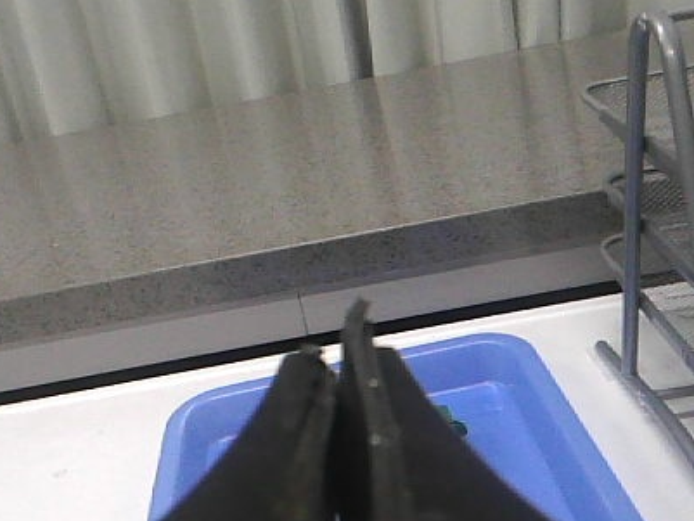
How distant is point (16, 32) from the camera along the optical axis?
1259 mm

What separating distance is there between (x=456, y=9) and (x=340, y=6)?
17.4 centimetres

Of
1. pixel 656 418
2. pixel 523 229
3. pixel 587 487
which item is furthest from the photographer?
pixel 523 229

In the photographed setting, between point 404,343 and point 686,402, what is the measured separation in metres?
0.228

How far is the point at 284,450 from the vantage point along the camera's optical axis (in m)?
0.092

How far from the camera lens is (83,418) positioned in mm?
693

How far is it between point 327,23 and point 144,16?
272 mm

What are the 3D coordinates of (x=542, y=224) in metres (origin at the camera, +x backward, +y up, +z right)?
(-0.695, 0.030, 0.160)

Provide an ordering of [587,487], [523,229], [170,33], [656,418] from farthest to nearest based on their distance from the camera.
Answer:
1. [170,33]
2. [523,229]
3. [656,418]
4. [587,487]

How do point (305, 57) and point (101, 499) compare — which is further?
point (305, 57)

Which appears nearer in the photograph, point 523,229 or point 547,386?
point 547,386

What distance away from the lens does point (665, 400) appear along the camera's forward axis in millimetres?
562

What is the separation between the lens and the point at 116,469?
61.7 cm

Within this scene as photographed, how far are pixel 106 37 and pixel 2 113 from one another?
20.2cm

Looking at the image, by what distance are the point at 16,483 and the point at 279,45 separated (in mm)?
849

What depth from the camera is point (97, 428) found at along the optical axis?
67.3 centimetres

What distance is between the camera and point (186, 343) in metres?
0.732

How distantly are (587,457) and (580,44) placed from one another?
879mm

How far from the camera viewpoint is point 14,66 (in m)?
1.291

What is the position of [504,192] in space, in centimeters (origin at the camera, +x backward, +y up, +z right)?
(-72.1, 5.8, 13.4)

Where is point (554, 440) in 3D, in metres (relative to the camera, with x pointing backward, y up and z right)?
(-0.527, -0.109, 0.126)

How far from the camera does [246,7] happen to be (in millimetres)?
1241

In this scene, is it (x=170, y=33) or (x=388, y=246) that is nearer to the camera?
(x=388, y=246)
